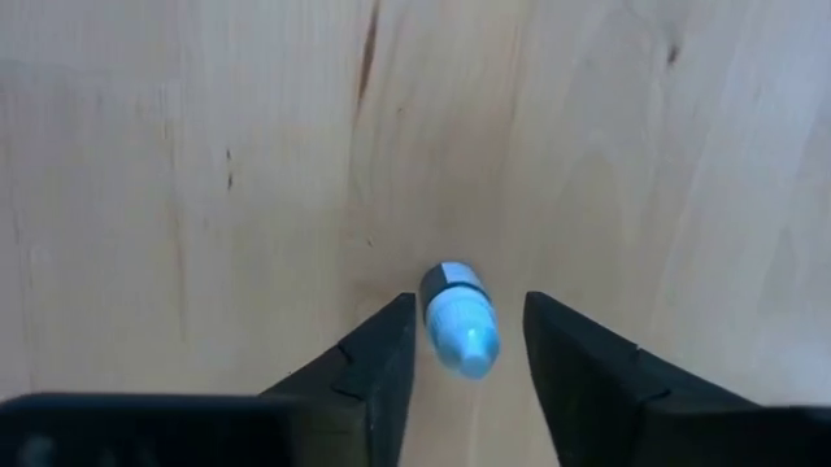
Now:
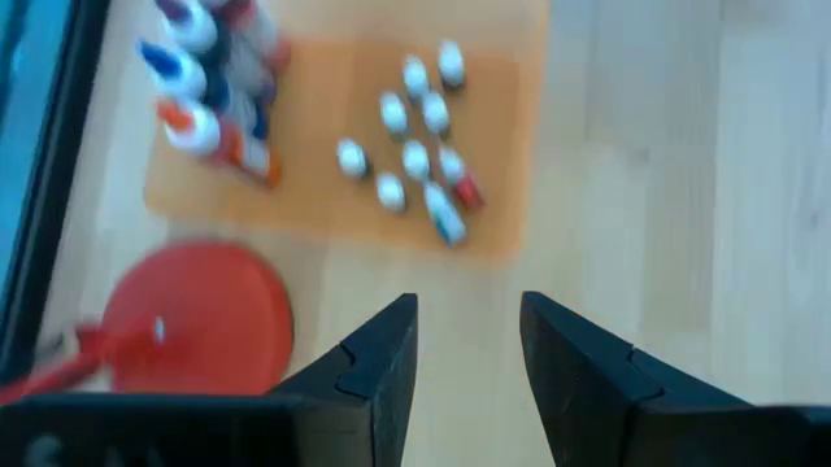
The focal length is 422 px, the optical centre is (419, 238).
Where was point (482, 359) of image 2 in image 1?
out of view
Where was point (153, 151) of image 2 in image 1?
out of view
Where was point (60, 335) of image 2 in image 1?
out of view
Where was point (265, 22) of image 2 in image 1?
out of view
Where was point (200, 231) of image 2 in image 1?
out of view
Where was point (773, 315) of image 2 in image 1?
out of view
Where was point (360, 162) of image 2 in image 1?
out of view
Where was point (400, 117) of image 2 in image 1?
out of view
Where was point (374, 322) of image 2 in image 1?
on the gripper
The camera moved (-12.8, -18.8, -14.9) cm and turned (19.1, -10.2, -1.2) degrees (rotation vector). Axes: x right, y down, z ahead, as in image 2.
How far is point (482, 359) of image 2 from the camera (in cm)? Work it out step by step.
Same point in image 1: out of view, so can't triangulate
Depth ≈ 29.9 cm
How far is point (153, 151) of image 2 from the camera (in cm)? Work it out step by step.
Same point in image 1: out of view, so can't triangulate
Depth ≈ 35.1 cm
